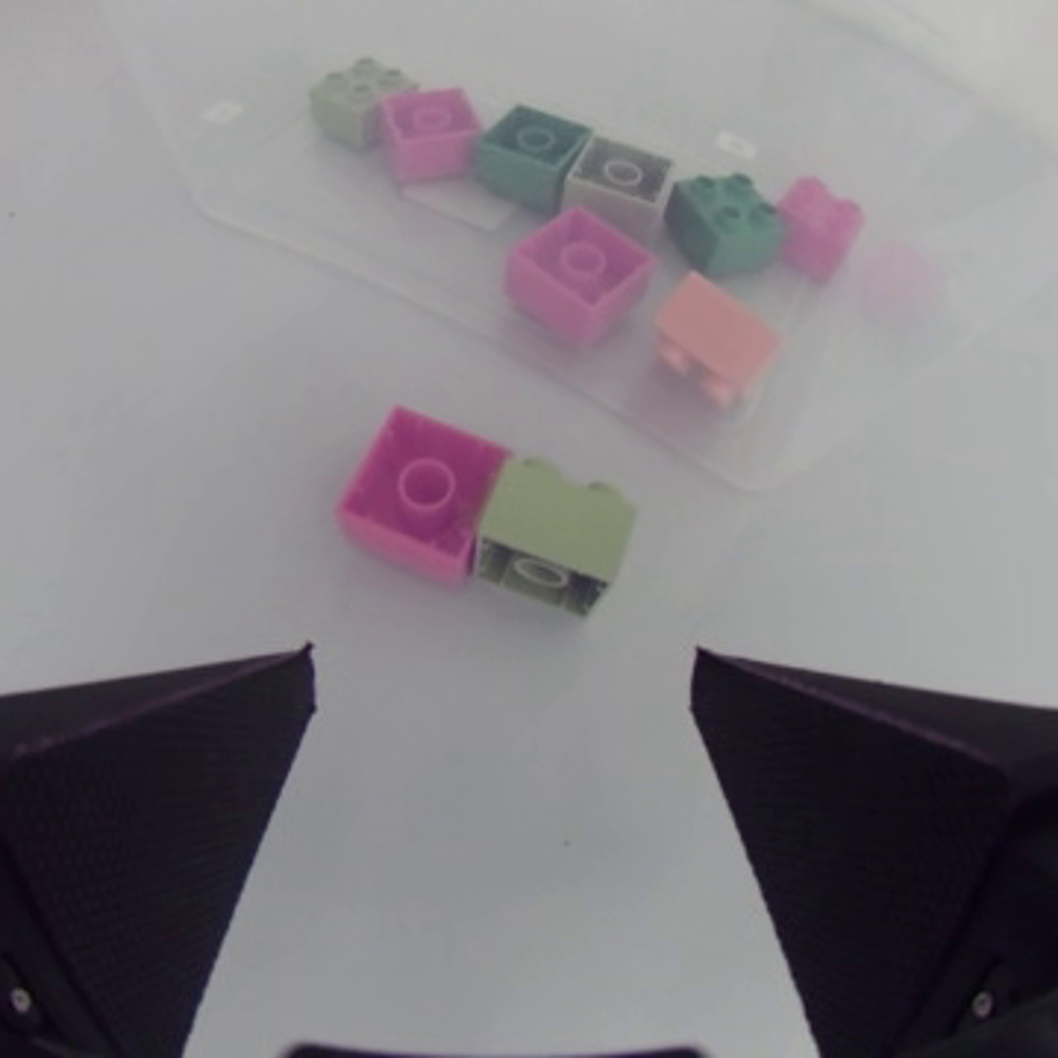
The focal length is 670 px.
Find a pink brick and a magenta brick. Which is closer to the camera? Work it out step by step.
Pink brick: pixel (415, 495), depth ≈ 15.9 cm
Magenta brick: pixel (430, 121), depth ≈ 21.7 cm
Compare the depths: 15.9 < 21.7
Closer: pink brick
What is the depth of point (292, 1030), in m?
0.12
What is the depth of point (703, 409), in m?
0.19
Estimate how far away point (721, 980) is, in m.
0.13
